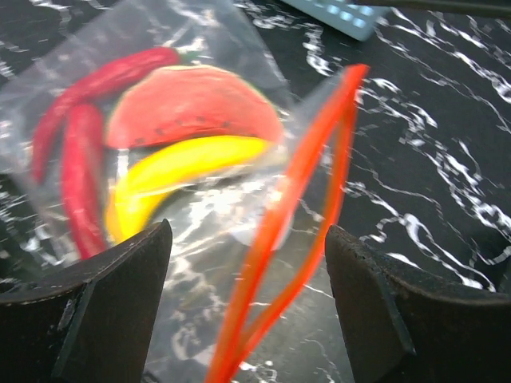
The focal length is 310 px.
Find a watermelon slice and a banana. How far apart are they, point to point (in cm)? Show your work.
Watermelon slice: pixel (181, 103), depth ≈ 25.4 cm
Banana: pixel (190, 159), depth ≈ 23.8 cm
Difference across the image ≈ 4.9 cm
Depth difference = 25.4 − 23.8 = 1.6 cm
Straight-line distance = √(difference across the image² + depth difference²) = √(4.9² + 1.6²) = 5.2 cm
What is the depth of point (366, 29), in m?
0.318
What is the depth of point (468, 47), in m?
0.364
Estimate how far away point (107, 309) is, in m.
0.086
